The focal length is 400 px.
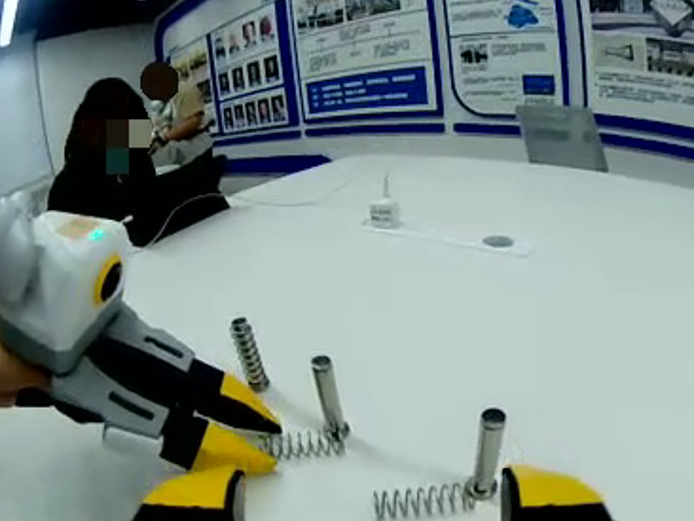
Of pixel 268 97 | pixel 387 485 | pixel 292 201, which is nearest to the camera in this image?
pixel 387 485

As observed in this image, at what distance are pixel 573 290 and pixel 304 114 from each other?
289.1cm

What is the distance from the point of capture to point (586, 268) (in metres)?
0.39

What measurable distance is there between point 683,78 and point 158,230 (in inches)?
86.63

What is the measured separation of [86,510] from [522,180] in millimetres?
875

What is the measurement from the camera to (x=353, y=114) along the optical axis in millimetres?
2660

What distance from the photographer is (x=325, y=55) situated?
2.58 meters

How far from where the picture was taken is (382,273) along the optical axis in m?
0.44

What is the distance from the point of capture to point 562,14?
1.53m

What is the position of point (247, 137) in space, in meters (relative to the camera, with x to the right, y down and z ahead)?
(-0.923, -1.138, 3.478)

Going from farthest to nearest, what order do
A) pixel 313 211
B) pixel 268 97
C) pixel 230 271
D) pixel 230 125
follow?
pixel 230 125 > pixel 268 97 > pixel 313 211 > pixel 230 271

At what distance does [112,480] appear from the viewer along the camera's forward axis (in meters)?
0.20

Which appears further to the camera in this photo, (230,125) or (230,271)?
(230,125)

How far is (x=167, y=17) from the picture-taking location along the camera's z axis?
141.93 inches

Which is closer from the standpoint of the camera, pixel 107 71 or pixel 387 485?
pixel 387 485

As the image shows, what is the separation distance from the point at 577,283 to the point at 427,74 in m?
2.17

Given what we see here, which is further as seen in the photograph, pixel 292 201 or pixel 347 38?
pixel 347 38

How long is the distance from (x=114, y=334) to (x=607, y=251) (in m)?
0.52

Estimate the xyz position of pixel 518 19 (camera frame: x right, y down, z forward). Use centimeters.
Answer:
(87.7, -130.0, 169.4)

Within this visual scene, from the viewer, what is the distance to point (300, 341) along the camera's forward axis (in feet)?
1.10

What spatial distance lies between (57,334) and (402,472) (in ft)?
0.63

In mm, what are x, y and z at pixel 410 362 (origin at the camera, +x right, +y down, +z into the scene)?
(48, 77, 292)

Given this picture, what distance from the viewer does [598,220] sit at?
523 mm
